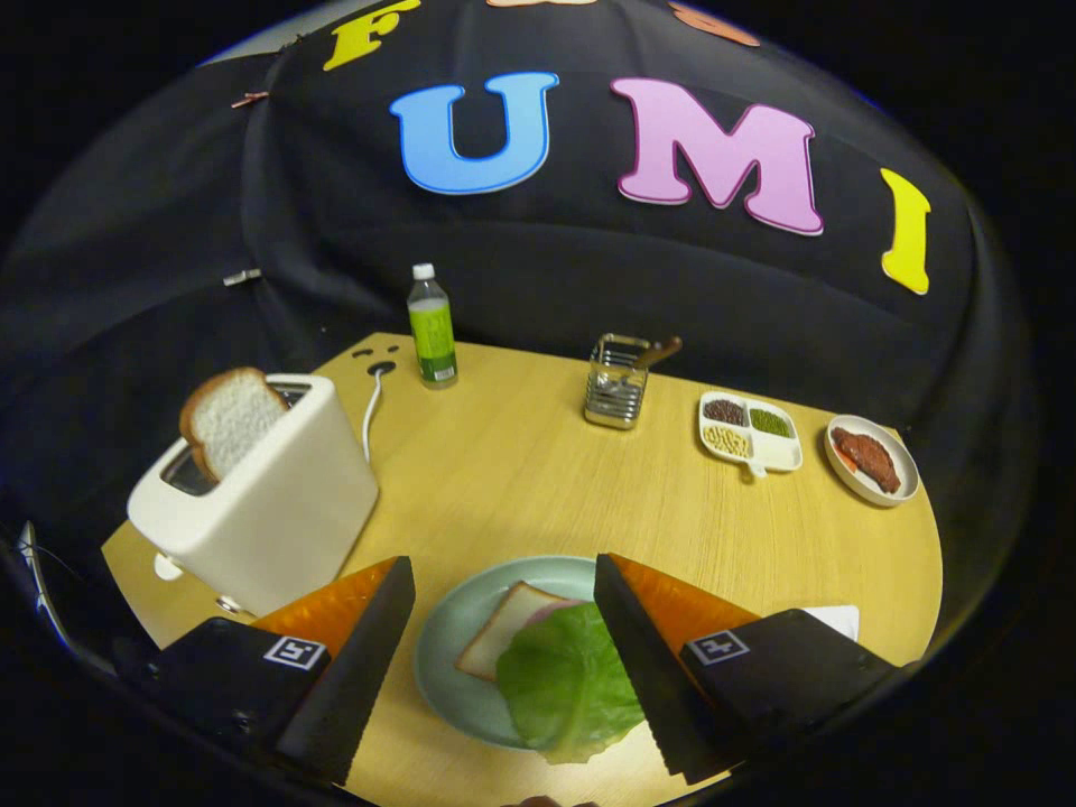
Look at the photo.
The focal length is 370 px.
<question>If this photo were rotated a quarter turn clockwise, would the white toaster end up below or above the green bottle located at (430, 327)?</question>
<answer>above</answer>
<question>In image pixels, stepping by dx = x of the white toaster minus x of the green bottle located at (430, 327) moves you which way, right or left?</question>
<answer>left</answer>
